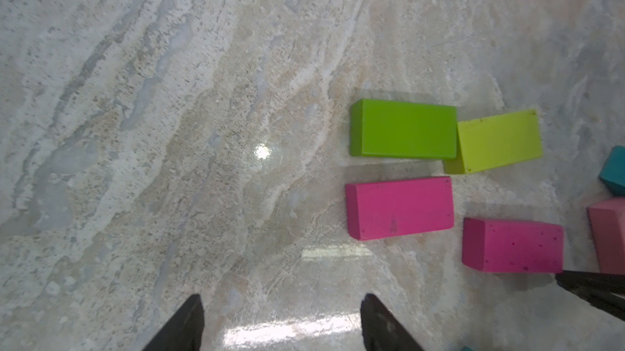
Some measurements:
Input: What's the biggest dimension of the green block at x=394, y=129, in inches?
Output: 2.5 inches.
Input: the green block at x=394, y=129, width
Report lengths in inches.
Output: 1.1 inches.
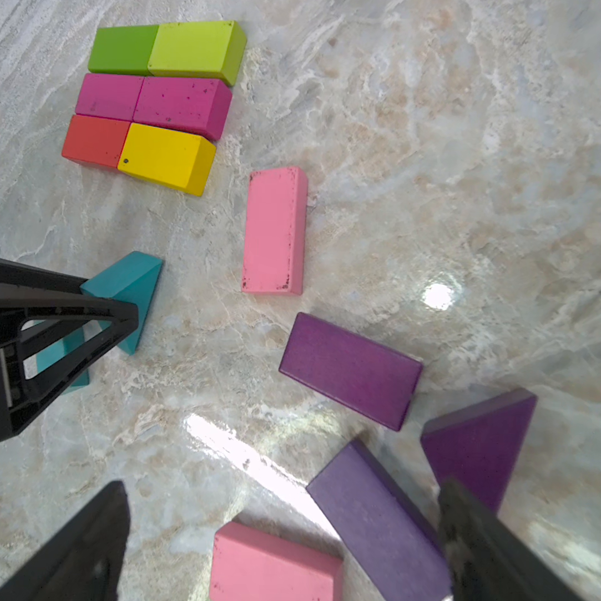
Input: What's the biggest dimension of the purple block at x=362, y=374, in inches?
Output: 2.3 inches.
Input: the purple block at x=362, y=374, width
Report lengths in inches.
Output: 1.1 inches.
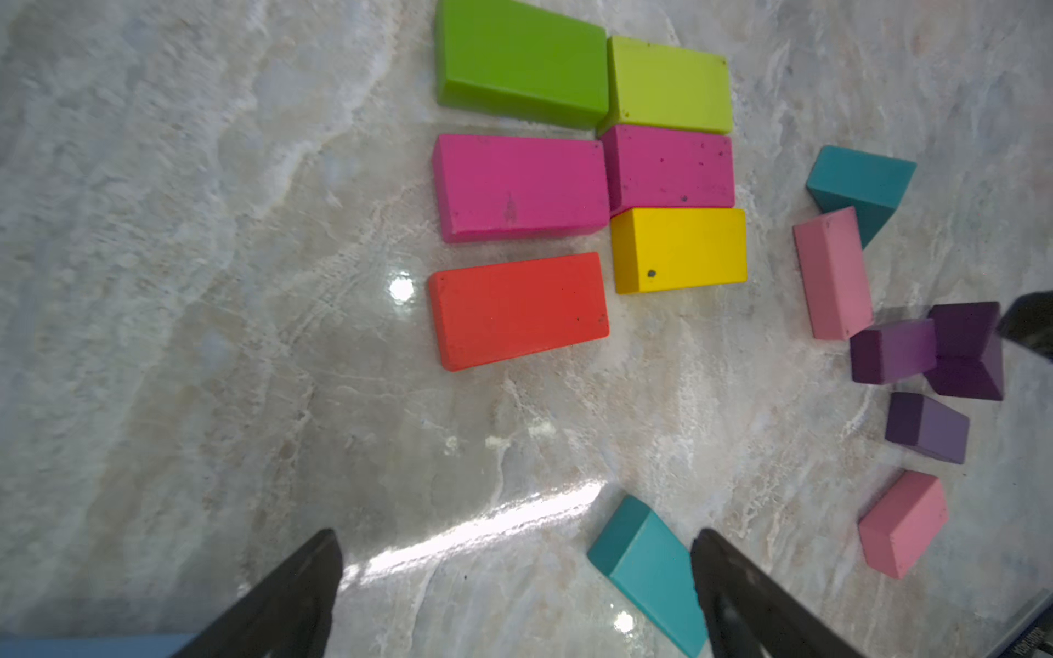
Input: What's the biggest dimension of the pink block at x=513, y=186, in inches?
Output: 2.4 inches.
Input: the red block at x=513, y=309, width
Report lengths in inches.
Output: 1.1 inches.
